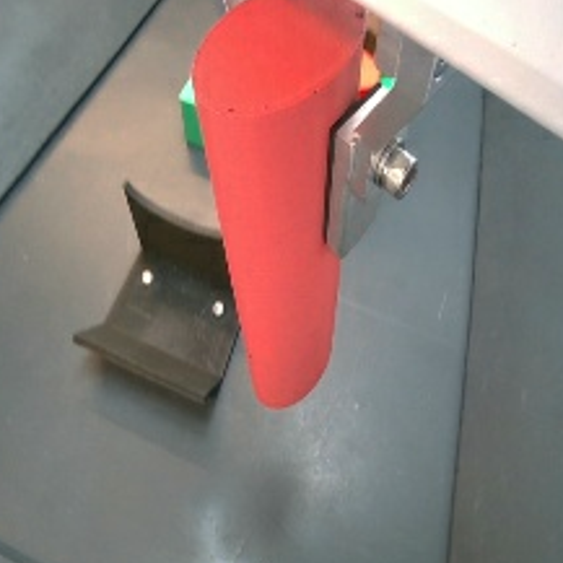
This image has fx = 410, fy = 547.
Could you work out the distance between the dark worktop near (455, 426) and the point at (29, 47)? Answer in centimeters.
55.8 centimetres
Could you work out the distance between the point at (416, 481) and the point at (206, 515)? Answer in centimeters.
17.1 centimetres
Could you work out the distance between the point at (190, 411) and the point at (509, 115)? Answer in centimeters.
45.1 centimetres
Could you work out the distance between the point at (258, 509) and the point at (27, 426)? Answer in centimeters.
20.1 centimetres
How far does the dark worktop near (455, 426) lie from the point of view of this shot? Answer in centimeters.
35.4 centimetres
